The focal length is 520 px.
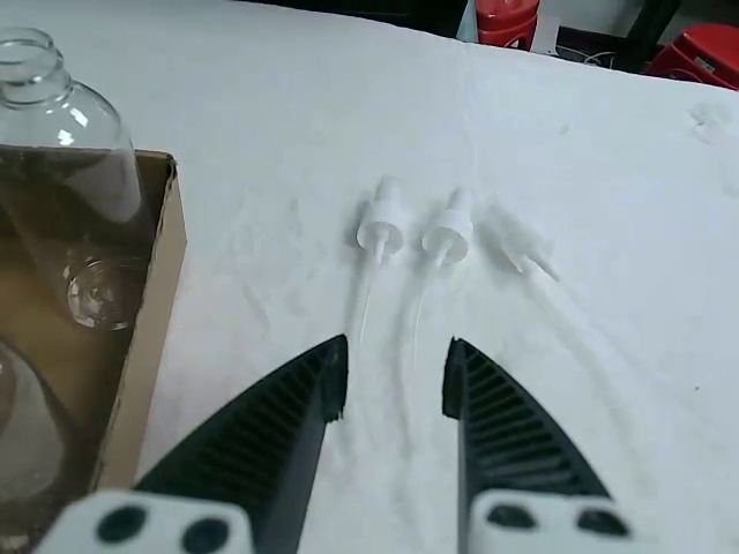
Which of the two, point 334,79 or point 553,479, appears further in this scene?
point 334,79

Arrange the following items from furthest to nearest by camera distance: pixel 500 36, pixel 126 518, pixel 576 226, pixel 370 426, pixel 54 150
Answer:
pixel 500 36 > pixel 576 226 > pixel 370 426 > pixel 54 150 > pixel 126 518

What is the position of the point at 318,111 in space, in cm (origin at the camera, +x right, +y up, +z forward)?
(-3.8, 10.5, 33.1)

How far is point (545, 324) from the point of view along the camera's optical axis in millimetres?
260

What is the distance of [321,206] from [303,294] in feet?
0.196

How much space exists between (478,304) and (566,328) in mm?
45

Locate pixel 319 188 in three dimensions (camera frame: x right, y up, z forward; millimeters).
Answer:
(-33, 49, 289)

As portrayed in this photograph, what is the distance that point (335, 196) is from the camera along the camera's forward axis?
0.945 ft

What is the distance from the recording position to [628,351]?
259 millimetres

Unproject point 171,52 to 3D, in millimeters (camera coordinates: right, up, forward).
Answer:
(-135, 147, 341)

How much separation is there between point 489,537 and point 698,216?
1.089 ft

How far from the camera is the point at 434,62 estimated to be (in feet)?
1.292

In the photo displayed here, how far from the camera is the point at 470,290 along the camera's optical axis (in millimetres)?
265

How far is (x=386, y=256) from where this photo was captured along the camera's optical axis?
26.8 centimetres

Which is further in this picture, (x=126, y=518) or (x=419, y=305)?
(x=419, y=305)

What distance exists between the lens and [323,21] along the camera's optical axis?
1.316 ft

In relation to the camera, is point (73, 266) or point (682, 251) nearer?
point (73, 266)

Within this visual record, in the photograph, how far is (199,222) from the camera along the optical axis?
0.852ft

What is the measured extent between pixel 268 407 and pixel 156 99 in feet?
0.868

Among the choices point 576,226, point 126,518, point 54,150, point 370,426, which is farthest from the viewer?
point 576,226

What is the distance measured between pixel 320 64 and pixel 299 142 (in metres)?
0.088

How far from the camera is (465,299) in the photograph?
26.1 cm

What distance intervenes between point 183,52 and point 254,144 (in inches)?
3.94
